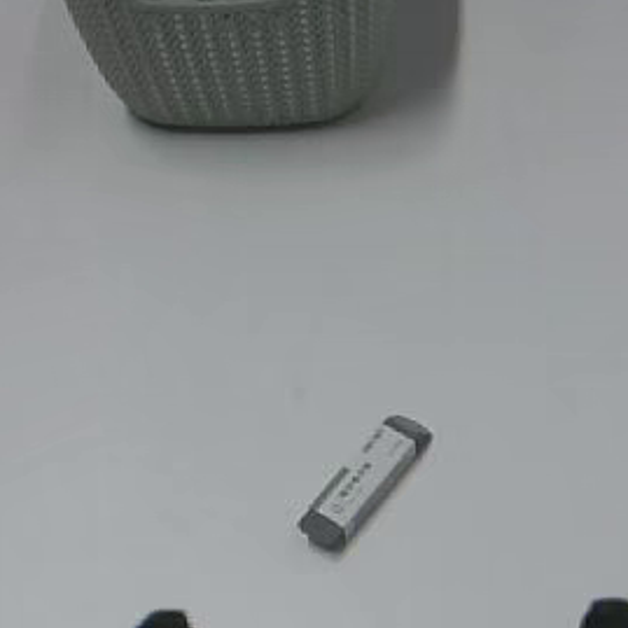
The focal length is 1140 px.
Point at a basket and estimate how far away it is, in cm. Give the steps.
Location: (290, 57)
Opposite edges: (80, 33), (388, 33)
Apparent size = 388 - 80 = 308 px
True size: about 13.3 cm
Distance = focal length * true size / apparent size = 1140 * 13.3 / 308 = 49.2 cm
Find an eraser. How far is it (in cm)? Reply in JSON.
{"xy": [358, 489], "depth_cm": 40.5}
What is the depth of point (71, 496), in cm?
42.1
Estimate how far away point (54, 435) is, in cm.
43.7
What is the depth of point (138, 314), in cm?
47.1
